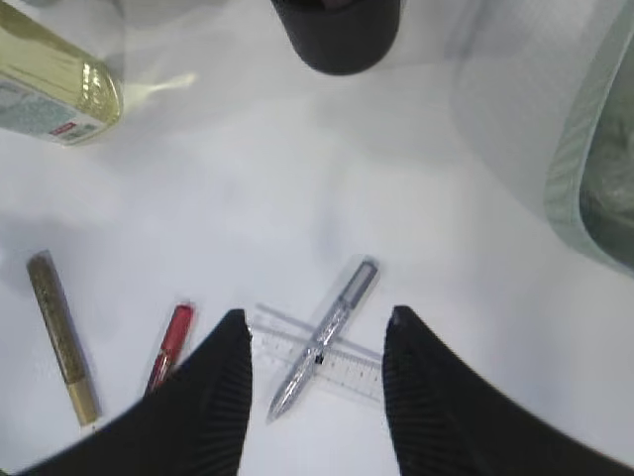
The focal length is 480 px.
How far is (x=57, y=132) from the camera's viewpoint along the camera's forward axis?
33.6 centimetres

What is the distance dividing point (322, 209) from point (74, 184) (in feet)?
0.63

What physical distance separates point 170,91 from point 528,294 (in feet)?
0.96

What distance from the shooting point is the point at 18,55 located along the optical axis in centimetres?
26.9

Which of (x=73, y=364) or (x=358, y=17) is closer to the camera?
(x=358, y=17)

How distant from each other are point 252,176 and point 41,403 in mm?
234

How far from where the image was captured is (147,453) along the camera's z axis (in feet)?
0.21

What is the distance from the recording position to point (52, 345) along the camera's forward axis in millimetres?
355

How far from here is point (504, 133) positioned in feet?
1.08

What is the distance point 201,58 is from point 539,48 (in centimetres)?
23.8

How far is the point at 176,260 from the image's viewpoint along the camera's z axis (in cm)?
35.8

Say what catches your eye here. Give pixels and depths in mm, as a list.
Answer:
- plastic sheet (608, 203): 311 mm

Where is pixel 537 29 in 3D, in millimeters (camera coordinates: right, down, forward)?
(147, -128, 329)

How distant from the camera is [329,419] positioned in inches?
13.31

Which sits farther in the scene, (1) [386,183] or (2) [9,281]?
(2) [9,281]

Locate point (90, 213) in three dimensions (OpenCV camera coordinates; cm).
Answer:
(-17.3, -0.5, 37.0)

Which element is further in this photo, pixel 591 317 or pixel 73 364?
pixel 73 364

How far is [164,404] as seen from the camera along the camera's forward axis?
0.251ft
